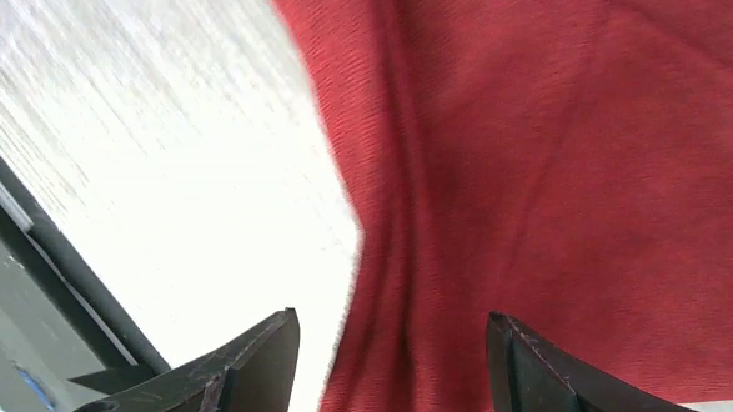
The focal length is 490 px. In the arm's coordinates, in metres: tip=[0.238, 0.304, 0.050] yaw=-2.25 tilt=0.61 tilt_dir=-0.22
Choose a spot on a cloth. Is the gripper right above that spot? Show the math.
Cloth: at (567, 145)
Where the gripper would land: (415, 297)
Gap right in the image: about 0.045 m
Gap up in the image: about 0.052 m
Image right, in the arm's axes = (cos(yaw), sin(yaw)) = (cos(-2.25), sin(-2.25)) = (-0.628, -0.778)
Image up, in the arm's axes = (-sin(yaw), cos(yaw)) = (0.778, -0.628)
Move = gap right * image right + gap up * image up = 0.045 * (-0.628, -0.778) + 0.052 * (0.778, -0.628) = (0.012, -0.068) m
Goal = tip + move = (0.238, 0.304) + (0.012, -0.068) = (0.250, 0.236) m
Length of the move = sqrt(0.012^2 + (-0.068)^2) = 0.069 m
Lined up (within 0.02 m)? 0.069 >= 0.02, so no
